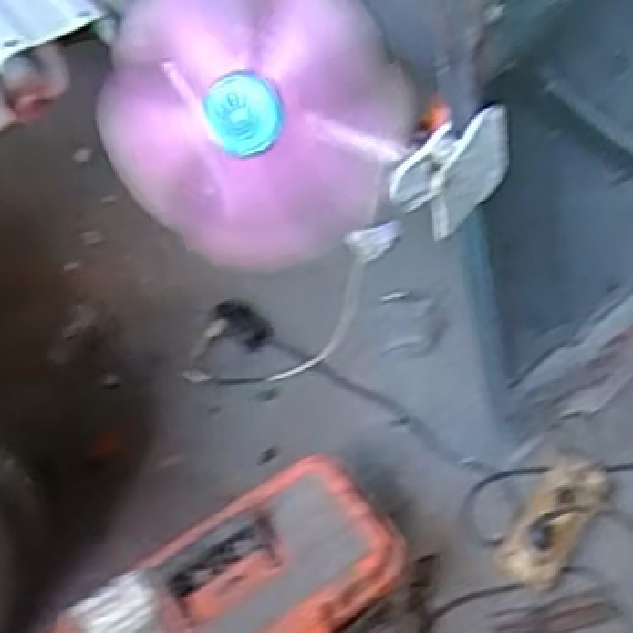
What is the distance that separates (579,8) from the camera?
1.105 metres

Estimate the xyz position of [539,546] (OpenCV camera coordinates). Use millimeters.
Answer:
(311, 319, 1429)

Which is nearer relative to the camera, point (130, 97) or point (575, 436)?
point (130, 97)

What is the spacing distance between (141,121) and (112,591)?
1.938ft

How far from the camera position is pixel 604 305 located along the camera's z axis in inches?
60.36

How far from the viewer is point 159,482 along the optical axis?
1.588 m

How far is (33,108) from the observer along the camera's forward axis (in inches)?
51.06

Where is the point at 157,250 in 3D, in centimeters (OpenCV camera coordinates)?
(-26.2, -11.3, 177.6)

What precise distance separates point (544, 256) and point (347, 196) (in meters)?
0.452

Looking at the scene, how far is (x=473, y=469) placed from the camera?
5.014ft

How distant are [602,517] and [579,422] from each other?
15.6 centimetres

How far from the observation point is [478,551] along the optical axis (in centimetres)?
148.4

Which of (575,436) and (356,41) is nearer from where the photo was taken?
(356,41)

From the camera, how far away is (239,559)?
129.9 cm

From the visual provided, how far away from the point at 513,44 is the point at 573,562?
0.784 m

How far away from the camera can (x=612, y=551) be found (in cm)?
147.3

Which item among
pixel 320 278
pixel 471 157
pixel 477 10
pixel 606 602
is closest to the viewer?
pixel 477 10

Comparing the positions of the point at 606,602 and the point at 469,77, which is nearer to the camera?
the point at 469,77

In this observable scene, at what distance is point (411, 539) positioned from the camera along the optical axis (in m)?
1.516

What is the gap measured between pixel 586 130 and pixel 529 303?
0.286m

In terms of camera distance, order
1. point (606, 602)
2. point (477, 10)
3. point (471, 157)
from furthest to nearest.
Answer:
point (606, 602) → point (471, 157) → point (477, 10)

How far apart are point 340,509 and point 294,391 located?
1.235 ft

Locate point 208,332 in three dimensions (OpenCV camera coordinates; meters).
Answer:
(-0.171, 0.024, 1.719)
